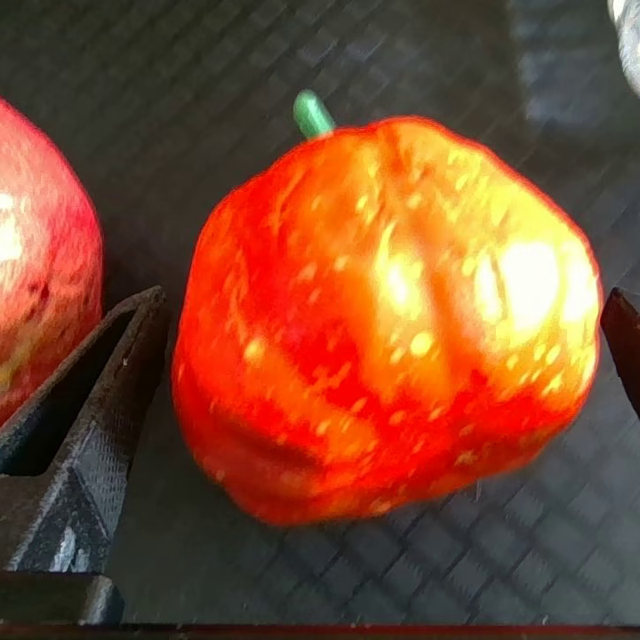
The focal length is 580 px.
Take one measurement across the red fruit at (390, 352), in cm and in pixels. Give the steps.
True span ≈ 6.6 cm
Opposite edges: (325, 136), (434, 496)
Span in pixels = √((434 - 325)² + (496 - 136)²) = 376 px
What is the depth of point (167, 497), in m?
0.145
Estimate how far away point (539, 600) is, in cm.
13.0
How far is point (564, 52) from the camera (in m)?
0.164
